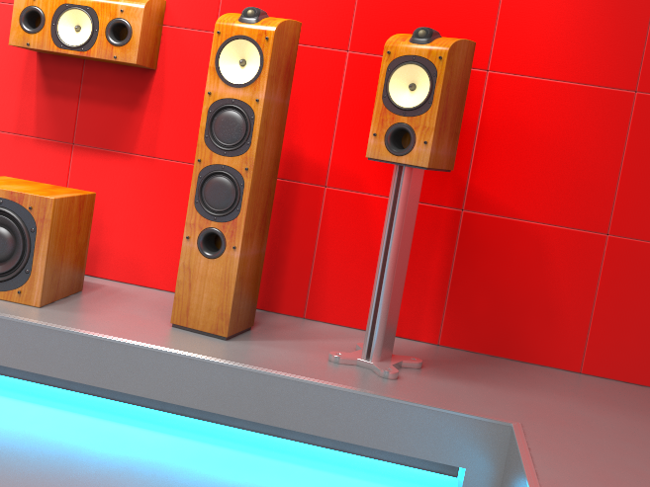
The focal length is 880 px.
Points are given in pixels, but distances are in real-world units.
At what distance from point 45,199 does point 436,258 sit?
4.56 ft

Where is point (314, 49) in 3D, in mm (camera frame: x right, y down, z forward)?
(-40, -708, 3180)

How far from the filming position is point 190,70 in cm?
325

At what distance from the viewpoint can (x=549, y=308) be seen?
125 inches

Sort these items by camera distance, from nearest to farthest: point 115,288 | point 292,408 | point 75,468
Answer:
point 75,468 < point 292,408 < point 115,288

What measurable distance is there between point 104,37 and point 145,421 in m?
1.35

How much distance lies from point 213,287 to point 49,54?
4.09 ft

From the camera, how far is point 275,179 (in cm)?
291

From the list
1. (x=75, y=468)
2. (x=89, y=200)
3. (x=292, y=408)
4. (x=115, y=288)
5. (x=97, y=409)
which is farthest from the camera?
(x=115, y=288)

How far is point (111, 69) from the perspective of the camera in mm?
3284

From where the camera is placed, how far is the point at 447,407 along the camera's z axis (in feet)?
8.13

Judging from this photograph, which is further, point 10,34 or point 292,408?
point 10,34

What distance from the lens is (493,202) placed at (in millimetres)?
3160

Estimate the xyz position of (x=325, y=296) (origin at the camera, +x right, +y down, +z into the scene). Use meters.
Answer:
(0.00, 0.20, 3.27)

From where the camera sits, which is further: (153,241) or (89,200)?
(153,241)

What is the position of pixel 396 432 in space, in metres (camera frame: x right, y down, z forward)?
(0.20, 0.52, 2.48)

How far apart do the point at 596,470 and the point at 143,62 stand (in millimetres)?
1997

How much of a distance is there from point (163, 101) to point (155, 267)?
64 centimetres

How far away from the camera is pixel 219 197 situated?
2736mm

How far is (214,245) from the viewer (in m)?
2.85

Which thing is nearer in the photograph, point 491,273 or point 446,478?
point 446,478

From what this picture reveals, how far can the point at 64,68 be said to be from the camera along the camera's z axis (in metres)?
3.31

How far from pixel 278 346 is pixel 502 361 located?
85 cm
